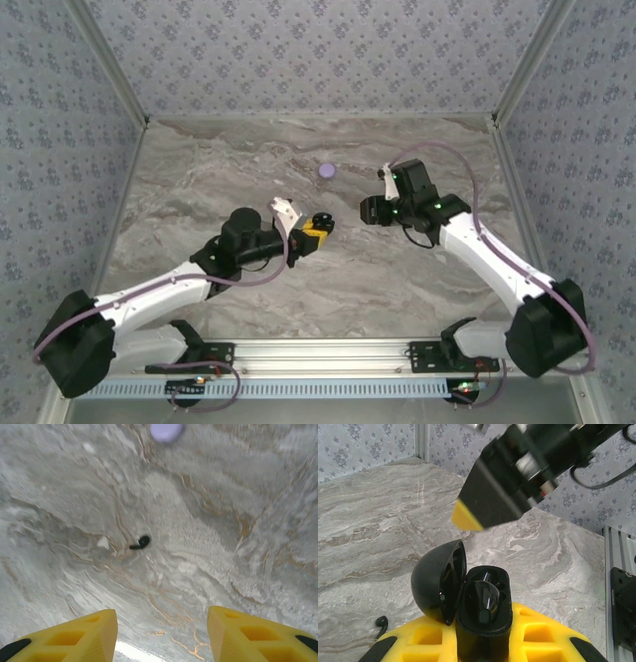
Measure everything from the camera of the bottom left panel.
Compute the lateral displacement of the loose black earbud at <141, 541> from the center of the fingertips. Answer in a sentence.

To line the gripper up with the loose black earbud at <141, 541>, it needs to move 2.6 cm to the left.

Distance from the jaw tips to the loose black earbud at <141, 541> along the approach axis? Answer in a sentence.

Moving straight along its axis, the tool tip reaches the level of the loose black earbud at <141, 541> after 17.4 cm.

